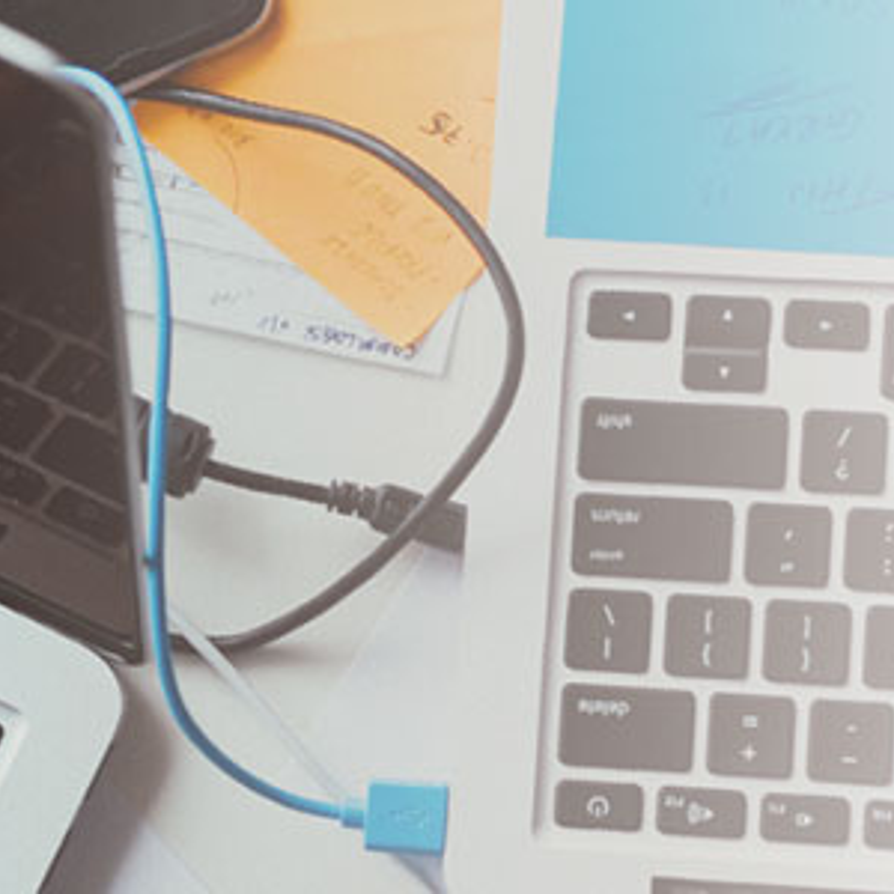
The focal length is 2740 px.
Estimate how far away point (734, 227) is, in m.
0.532
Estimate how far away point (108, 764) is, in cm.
57.0
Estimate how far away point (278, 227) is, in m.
0.594
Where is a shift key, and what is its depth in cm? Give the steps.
Pixel: (683, 445)
Endpoints: (576, 436), (788, 448)
Apparent size = sqrt((788 - 576)**2 + (448 - 436)**2) = 212 px
True size ~ 4.0 cm
Depth = focal length * true size / apparent size = 2740 * 4.0 / 212 = 51.7 cm
